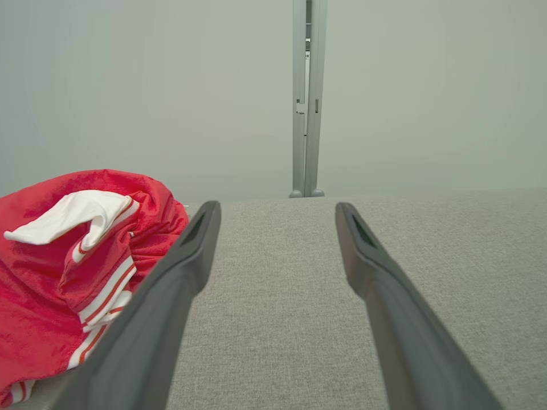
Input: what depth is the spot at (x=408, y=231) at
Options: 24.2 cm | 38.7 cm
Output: 38.7 cm
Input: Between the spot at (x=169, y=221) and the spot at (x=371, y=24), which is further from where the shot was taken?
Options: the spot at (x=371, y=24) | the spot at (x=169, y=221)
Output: the spot at (x=371, y=24)
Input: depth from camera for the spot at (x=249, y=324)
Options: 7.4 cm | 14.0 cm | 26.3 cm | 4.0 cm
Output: 26.3 cm
